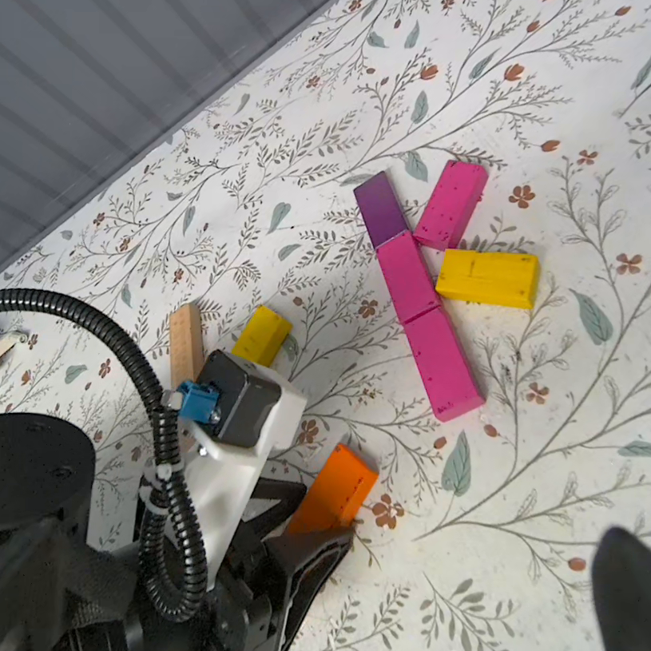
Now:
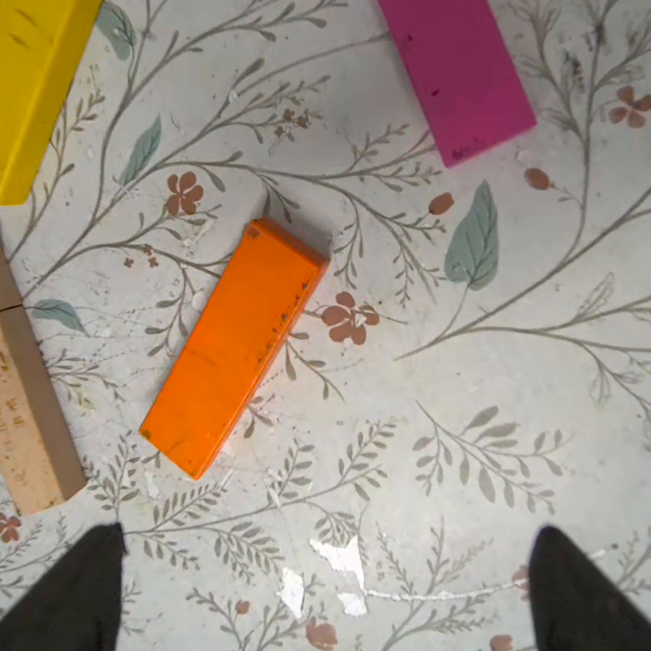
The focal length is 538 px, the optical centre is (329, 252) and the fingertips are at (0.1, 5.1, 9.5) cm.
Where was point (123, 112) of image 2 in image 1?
[287, 386]
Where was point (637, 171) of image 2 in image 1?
[543, 428]
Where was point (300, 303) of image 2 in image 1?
[360, 499]
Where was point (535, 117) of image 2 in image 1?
[486, 396]
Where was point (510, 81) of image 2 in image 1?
[465, 375]
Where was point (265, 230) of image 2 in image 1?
[346, 451]
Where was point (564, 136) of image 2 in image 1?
[503, 407]
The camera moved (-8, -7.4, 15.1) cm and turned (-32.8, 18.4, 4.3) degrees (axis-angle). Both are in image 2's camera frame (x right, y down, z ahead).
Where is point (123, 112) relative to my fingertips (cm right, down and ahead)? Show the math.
In image 1: (287, 386)
Lens distortion: small, but non-square pixels can throw off triangulation
Depth ≈ 20.7 cm
Right of the camera ≈ -7.9 cm
Down from the camera ≈ -5.0 cm
Offset = (right, down, depth) - fingertips = (-7.9, -5.0, 20.7) - (0.1, 5.1, 9.5) = (-8.0, -10.1, 11.2) cm
Would closing now pinch that exact spot? no
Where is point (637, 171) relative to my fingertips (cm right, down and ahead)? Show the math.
In image 1: (543, 428)
Lens distortion: small
Without the rotation = (543, 428) rotated by (32.8, -18.4, -4.3) degrees = (355, 98)
Parallax in x = 355 - 637 = -282 px
Pixels from centre = 355 - 329 = 26 px
Depth = (focal length * move right - pixels from centre * move ahead) / parallax = (538 * (-8) - 26 * 15.1) / (-282) = (-4304 - 392.6) / (-282) = -4696.6 / (-282) = 16.7 cm
Right of the camera ≈ 9.7 cm
Down from the camera ≈ -2.3 cm
Offset = (right, down, depth) - fingertips = (9.7, -2.3, 16.7) - (0.1, 5.1, 9.5) = (9.6, -7.4, 7.2) cm
Would closing now pinch that exact spot? no
